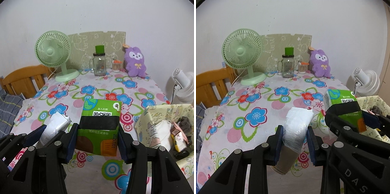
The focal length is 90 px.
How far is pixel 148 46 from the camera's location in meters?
0.531

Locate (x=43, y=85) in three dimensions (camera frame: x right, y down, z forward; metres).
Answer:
(-0.505, -0.114, 0.757)

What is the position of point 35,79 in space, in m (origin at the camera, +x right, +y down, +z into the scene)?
(-0.581, -0.178, 0.715)

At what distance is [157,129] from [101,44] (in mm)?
604

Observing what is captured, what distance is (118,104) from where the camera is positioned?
0.386ft

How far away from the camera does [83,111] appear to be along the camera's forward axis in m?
0.120

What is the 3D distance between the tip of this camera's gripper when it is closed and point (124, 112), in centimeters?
21.5

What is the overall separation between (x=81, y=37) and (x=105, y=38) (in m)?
0.166

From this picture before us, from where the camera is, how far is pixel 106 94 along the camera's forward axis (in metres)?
0.407

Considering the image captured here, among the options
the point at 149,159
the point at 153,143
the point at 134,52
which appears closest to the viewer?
the point at 149,159

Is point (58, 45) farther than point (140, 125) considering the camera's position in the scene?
Yes

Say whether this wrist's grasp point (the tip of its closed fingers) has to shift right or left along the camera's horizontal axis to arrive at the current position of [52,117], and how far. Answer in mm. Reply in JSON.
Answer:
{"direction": "left", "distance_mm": 75}

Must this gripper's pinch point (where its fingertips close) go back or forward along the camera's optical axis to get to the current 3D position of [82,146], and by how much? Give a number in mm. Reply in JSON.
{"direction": "back", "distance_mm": 30}

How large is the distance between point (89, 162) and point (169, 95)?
3.316 feet

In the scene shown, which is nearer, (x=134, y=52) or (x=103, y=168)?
(x=103, y=168)

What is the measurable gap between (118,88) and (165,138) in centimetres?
31.7

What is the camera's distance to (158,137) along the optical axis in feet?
0.420

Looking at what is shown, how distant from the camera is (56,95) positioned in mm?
438

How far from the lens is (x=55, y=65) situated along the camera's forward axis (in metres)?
0.472

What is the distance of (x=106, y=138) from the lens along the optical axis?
0.306ft

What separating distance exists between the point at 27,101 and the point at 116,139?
2.491 feet

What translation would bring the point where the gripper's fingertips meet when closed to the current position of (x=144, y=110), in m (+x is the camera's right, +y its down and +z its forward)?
(0.113, -0.012, 0.070)

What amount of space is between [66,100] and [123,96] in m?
0.255

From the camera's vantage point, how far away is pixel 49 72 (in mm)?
666

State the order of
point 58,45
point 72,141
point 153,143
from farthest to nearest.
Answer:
point 58,45, point 153,143, point 72,141

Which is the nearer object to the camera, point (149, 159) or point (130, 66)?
point (149, 159)

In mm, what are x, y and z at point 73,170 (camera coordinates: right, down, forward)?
(-58, 183, 170)
